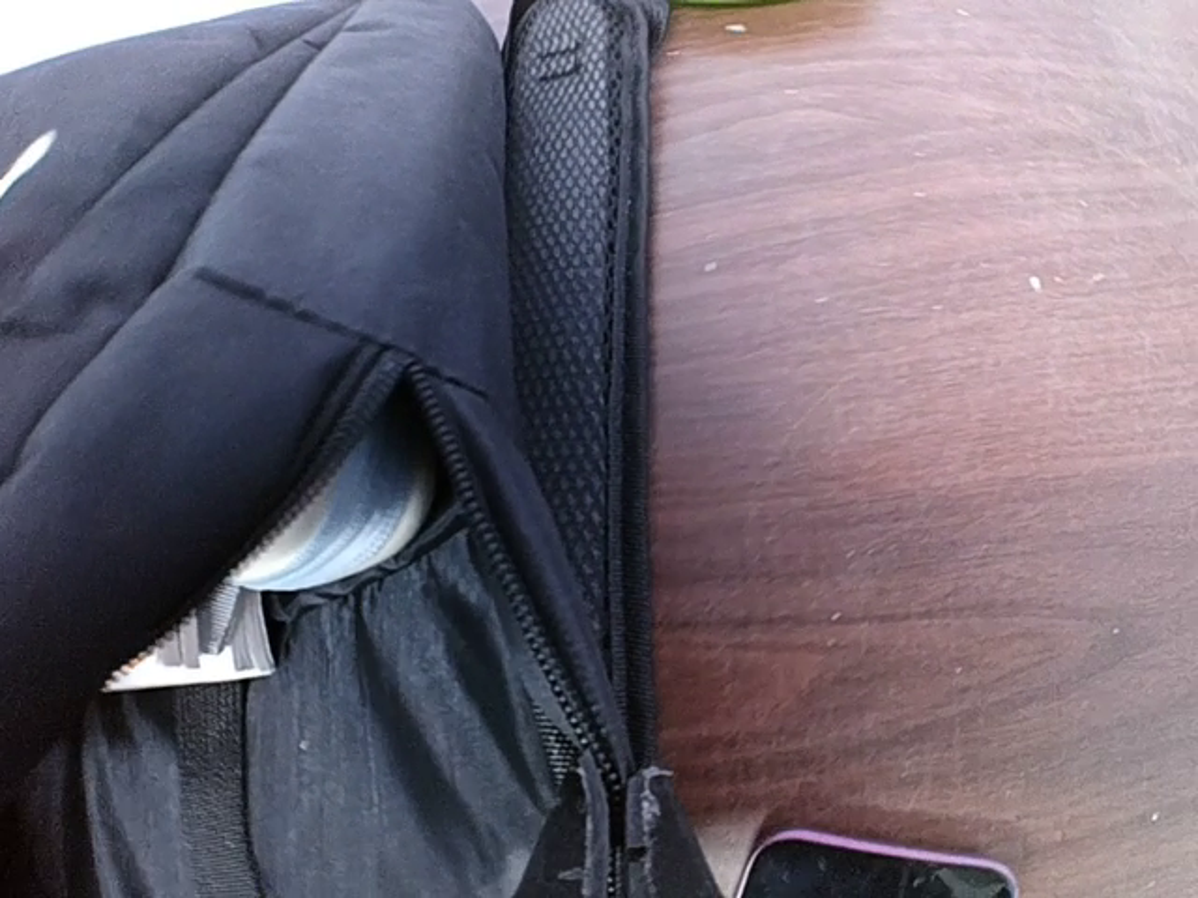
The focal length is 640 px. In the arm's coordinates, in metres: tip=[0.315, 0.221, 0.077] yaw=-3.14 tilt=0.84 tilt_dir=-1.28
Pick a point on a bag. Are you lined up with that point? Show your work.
Bag: at (259, 257)
Spot straight below the gripper: (696, 746)
Offset right in the image ~ -0.064 m
Offset up in the image ~ 0.094 m
Image right, in the arm's axes = (cos(yaw), sin(yaw)) = (cos(-3.14), sin(-3.14)) = (-1.000, -0.002)
Image up, in the arm's axes = (-sin(yaw), cos(yaw)) = (0.002, -1.000)
Move = offset right * image right + offset up * image up = -0.064 * (-1.000, -0.002) + 0.094 * (0.002, -1.000) = (0.064, -0.094) m
Target = tip + move = (0.315, 0.221) + (0.064, -0.094) = (0.379, 0.127) m
Distance to move = sqrt(0.064**2 + (-0.094)**2) = 0.114 m
Lined up (within 0.02 m)? 0.114 >= 0.02, so no
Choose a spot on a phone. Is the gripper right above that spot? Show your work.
Phone: at (800, 861)
Spot straight below the gripper: (696, 746)
Offset right in the image ~ 0.027 m
Offset up in the image ~ -0.031 m
Image right, in the arm's axes = (cos(yaw), sin(yaw)) = (cos(-3.14), sin(-3.14)) = (-1.000, -0.002)
Image up, in the arm's axes = (-sin(yaw), cos(yaw)) = (0.002, -1.000)
Move = offset right * image right + offset up * image up = 0.027 * (-1.000, -0.002) + (-0.031) * (0.002, -1.000) = (-0.027, 0.031) m
Target = tip + move = (0.315, 0.221) + (-0.027, 0.031) = (0.288, 0.252) m
Distance to move = sqrt((-0.027)**2 + 0.031**2) = 0.041 m
Lined up (within 0.02 m)? 0.041 >= 0.02, so no
